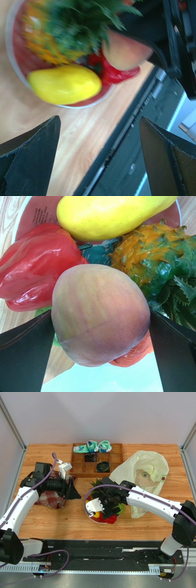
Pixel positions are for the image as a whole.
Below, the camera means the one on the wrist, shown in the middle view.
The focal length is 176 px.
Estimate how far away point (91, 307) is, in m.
0.11
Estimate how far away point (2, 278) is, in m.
0.14
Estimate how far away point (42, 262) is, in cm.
14.2
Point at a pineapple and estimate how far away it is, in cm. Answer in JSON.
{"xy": [151, 257], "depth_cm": 15.0}
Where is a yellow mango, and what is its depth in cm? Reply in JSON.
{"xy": [110, 212], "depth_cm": 14.7}
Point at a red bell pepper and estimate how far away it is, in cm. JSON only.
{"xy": [33, 265], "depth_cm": 14.1}
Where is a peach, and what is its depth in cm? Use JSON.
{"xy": [98, 294], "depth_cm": 11.5}
